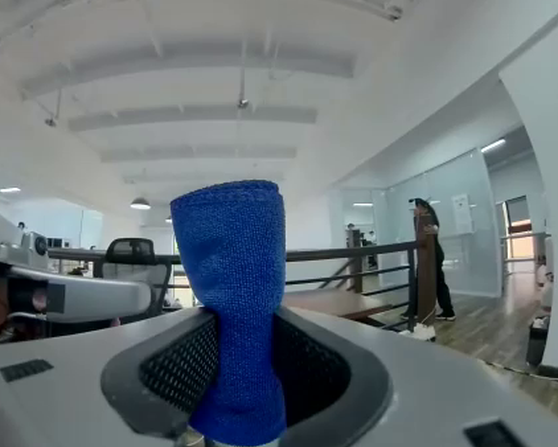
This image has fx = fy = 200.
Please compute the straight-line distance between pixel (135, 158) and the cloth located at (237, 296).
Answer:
About 5.53 metres.
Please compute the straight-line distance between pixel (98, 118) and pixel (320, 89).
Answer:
About 4.40 metres.
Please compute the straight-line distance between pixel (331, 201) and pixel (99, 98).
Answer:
About 4.97 metres.
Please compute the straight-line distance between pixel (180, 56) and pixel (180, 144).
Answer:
About 2.48 metres.
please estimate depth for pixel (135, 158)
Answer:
About 4.04 metres.
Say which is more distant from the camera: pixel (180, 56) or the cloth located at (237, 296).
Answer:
Pixel (180, 56).
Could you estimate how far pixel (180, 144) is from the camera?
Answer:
About 4.19 metres.
